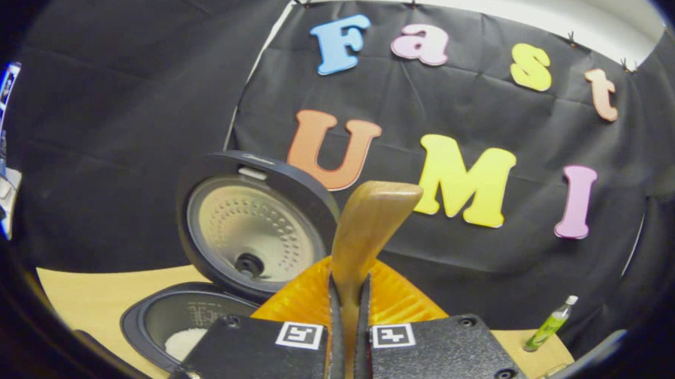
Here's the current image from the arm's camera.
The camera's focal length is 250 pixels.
Say the depth of the point at (216, 217). Round it. Reply in plain English. The camera is 28 cm from the point at (216, 217).
Straight-line distance, the point at (270, 202) to the point at (216, 217)? Round it. Reply in plain English. It comes to 9 cm.
For the log: distance between the point at (192, 180) and the point at (208, 166)? Round it. Reply in plain English. Straight line: 4 cm.
distance camera the point at (270, 202)
Round it. Reply in plain English. Estimated at 25 cm.
How far back from the lens is the point at (326, 36)? Round it. Reply in plain English. It's 86 cm away.
Give me the depth of the point at (208, 166). Round it. Reply in plain English. 24 cm, roughly.
